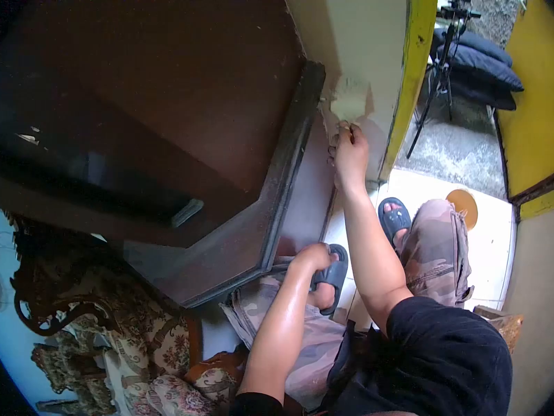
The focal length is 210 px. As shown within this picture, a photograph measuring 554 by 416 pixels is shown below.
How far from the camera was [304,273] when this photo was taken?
1.324ft

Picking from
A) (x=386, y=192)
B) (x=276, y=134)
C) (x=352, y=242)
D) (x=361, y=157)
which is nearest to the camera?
(x=276, y=134)

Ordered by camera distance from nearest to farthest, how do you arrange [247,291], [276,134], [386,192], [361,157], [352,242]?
[276,134] → [361,157] → [352,242] → [247,291] → [386,192]

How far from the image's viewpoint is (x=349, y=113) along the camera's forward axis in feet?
1.158

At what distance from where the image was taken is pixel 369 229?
0.338 metres

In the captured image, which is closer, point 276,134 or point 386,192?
point 276,134

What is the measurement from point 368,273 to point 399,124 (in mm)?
363

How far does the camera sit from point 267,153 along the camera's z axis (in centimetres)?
29.1

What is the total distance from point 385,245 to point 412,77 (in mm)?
316

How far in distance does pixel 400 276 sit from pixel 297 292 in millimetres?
201

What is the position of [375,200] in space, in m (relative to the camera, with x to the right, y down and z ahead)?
(0.432, -0.033, 0.870)

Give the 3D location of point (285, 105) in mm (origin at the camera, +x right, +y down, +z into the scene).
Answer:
(12, -156, 298)

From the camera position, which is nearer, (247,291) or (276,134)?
(276,134)

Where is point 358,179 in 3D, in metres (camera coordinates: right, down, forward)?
(0.134, -0.047, 0.334)

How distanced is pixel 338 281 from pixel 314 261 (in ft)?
1.466

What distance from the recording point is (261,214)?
279 mm

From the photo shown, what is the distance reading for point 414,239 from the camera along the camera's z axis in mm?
350

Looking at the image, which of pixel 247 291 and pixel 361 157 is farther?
pixel 247 291

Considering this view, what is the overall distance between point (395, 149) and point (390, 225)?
0.323 meters

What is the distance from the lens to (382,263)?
339mm

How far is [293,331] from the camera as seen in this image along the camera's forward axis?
35.7 centimetres

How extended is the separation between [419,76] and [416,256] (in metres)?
0.344

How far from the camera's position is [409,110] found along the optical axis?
0.370 meters
